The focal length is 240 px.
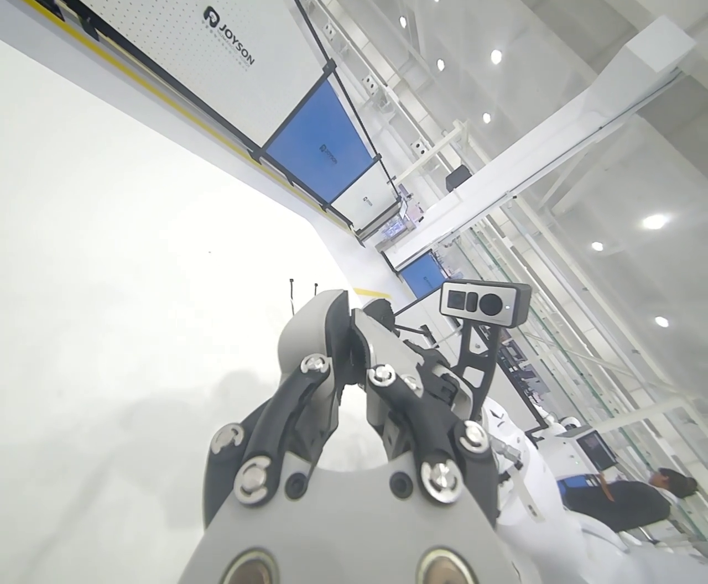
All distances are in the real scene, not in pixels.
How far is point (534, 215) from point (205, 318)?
790.8cm

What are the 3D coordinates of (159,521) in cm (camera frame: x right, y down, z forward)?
(-12.1, 14.5, 16.0)

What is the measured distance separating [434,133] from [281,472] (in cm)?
813.9

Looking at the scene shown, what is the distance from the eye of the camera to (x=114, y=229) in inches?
9.30

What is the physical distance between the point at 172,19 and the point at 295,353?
245.8 cm

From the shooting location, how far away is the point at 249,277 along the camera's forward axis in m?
0.374

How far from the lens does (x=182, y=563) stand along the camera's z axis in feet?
0.520

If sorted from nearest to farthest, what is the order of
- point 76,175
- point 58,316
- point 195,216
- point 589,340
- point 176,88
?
point 58,316, point 76,175, point 195,216, point 176,88, point 589,340

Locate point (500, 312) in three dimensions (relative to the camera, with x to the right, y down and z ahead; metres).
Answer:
(0.144, 0.014, 0.229)

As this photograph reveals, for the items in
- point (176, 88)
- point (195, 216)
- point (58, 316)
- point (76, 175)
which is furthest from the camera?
point (176, 88)

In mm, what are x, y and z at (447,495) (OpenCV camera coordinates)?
(26, 50, 62)

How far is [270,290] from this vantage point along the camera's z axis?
1.315ft

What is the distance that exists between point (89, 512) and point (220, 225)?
1.120 feet

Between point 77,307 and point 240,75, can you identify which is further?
point 240,75

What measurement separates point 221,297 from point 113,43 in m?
2.244

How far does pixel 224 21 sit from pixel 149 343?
2.435m

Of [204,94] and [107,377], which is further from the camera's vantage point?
[204,94]

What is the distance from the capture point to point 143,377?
19.2cm

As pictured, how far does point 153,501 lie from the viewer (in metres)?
0.162

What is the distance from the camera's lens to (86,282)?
194 millimetres

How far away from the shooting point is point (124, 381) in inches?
7.12

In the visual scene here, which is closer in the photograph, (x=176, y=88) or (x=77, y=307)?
(x=77, y=307)

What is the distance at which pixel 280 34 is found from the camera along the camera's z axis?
6.213 ft
